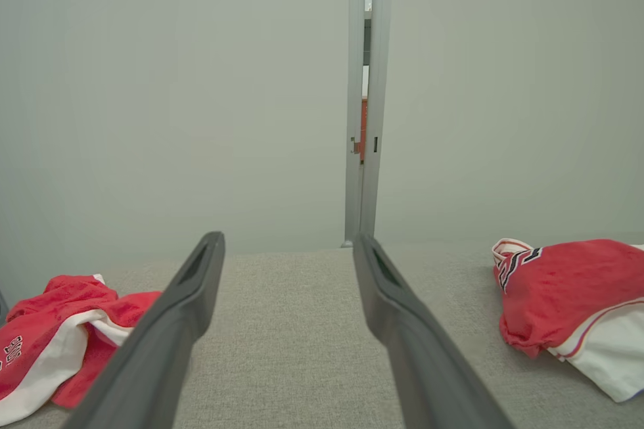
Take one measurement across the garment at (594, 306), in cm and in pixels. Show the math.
Actual size: about 12.0 cm
Opposite edges: (593, 380), (595, 240)
Size in pixels = sqrt((595 - 593)^2 + (380 - 240)^2) = 140 px
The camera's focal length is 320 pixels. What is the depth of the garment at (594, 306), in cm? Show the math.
Distance from the camera = focal length * actual size / size in pixels = 320 * 12.0 / 140 = 27.4 cm
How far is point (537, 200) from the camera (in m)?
0.793
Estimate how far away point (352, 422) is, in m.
0.240
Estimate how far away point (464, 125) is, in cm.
72.0
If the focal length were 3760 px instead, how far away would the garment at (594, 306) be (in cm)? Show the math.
Distance from the camera = focal length * actual size / size in pixels = 3760 * 12.0 / 140 = 322.3 cm
